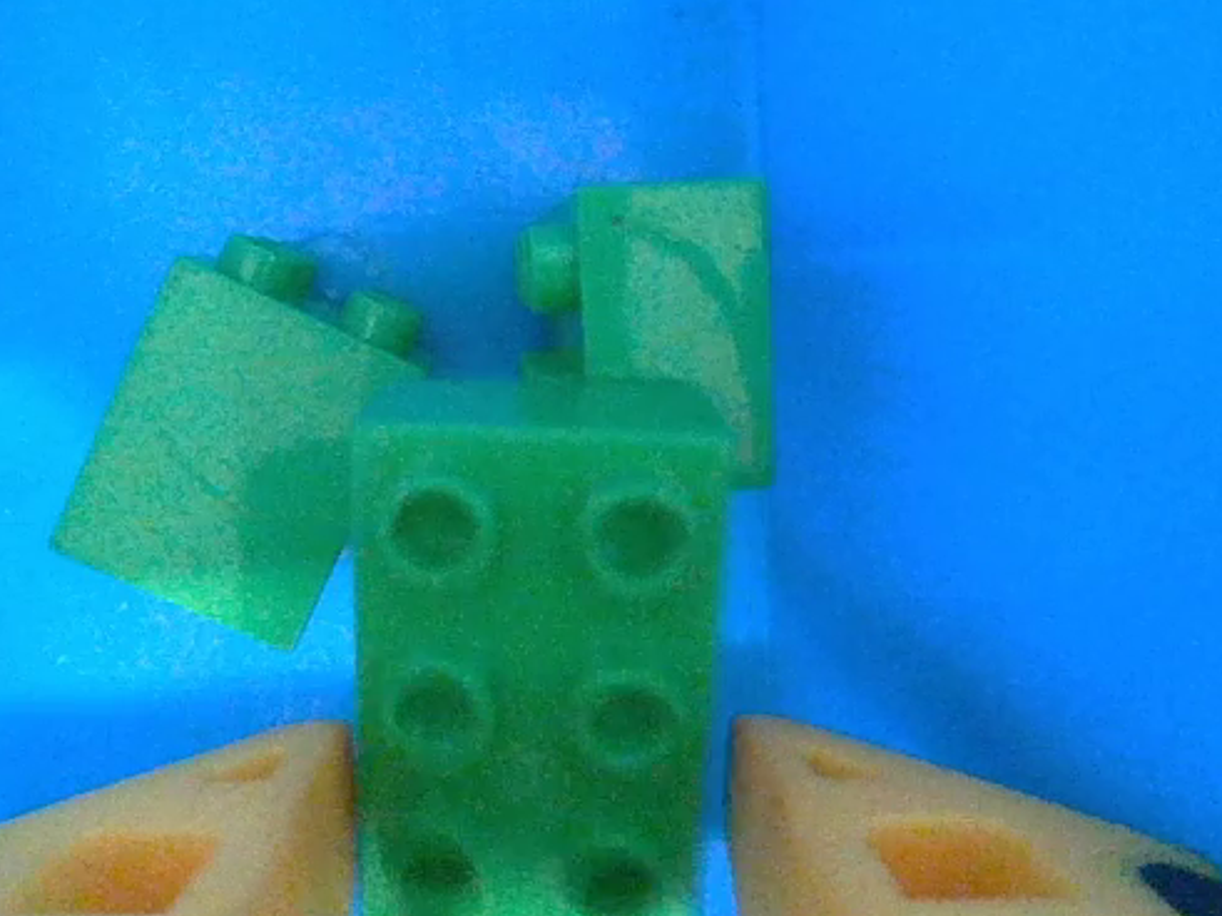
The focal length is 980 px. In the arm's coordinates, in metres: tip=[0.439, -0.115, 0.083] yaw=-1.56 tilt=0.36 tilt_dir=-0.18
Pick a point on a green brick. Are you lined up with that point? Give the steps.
Green brick: pixel (538, 556)
Spot straight below the gripper: (538, 774)
Error right in the picture ≈ -0.001 m
Error up in the picture ≈ 0.024 m
Picture right, in the arm's axes = (cos(yaw), sin(yaw)) = (cos(-1.56), sin(-1.56)) = (0.011, -1.000)
Picture up, in the arm's axes = (-sin(yaw), cos(yaw)) = (1.000, 0.011)
Move = error right × picture right + error up × picture up = -0.001 × (0.011, -1.000) + 0.024 × (1.000, 0.011) = (0.024, 0.001) m
Target = tip + move = (0.439, -0.115) + (0.024, 0.001) = (0.463, -0.114) m
Length of the move = √(0.024² + 0.001²) = 0.024 m
Lined up (within 0.02 m)? 0.024 ≥ 0.02, so no
